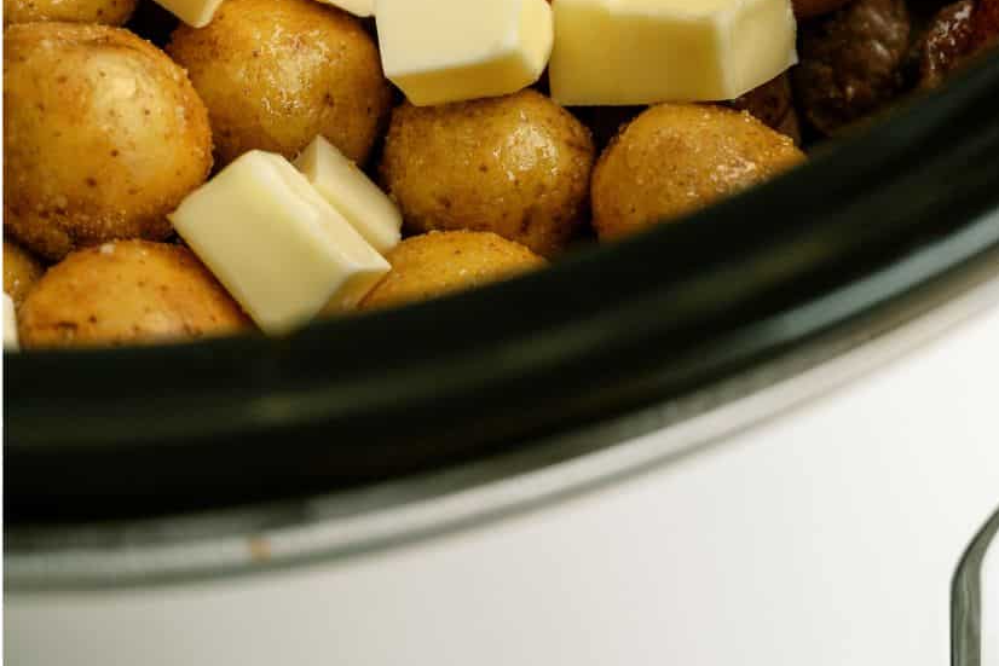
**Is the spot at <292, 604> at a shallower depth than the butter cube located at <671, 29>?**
Yes

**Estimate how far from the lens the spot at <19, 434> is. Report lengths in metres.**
0.343 metres

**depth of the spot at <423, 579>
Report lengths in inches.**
14.1 inches

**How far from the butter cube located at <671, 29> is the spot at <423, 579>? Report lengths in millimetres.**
104 millimetres

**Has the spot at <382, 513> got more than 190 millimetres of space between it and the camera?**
Yes

